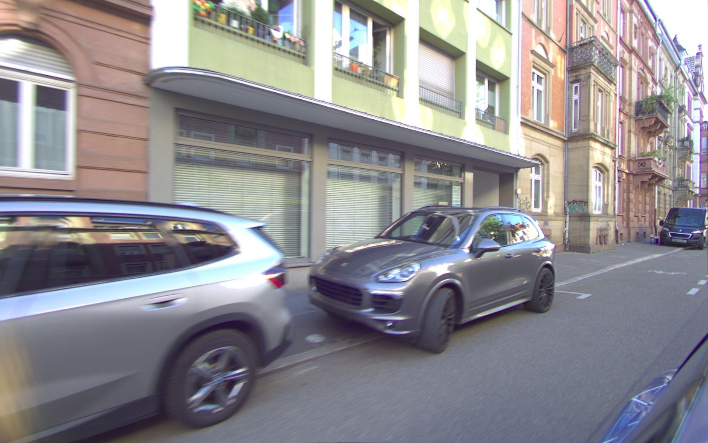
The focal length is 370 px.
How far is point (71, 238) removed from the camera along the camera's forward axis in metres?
2.19

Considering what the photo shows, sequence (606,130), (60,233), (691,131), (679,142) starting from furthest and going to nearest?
1. (691,131)
2. (679,142)
3. (606,130)
4. (60,233)

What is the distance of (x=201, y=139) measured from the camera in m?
6.14

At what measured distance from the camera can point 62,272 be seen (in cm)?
235

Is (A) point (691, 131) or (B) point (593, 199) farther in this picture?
(A) point (691, 131)

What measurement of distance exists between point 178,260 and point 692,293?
32.2 feet

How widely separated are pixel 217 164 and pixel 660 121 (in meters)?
30.9

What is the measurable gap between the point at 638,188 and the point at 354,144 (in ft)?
88.7

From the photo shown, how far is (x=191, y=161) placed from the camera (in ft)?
21.0

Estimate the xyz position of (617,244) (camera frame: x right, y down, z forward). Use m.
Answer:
(13.56, 1.32, 18.49)

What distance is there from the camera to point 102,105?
5.26 metres

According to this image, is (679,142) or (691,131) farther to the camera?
(691,131)

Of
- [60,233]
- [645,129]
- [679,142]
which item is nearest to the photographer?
[60,233]

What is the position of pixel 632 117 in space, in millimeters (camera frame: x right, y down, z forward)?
(18818, -6376, 24334)

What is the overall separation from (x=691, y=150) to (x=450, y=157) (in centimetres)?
3990

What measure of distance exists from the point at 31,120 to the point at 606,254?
18.3 m

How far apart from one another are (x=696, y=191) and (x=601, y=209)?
31105mm

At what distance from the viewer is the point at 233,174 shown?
6996 mm

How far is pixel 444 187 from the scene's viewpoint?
1137 cm

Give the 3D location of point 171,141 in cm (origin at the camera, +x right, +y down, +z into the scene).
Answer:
(-281, -115, 577)

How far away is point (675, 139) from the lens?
110 ft

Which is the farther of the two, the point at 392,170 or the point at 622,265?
the point at 622,265

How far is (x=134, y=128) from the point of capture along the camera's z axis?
548 centimetres
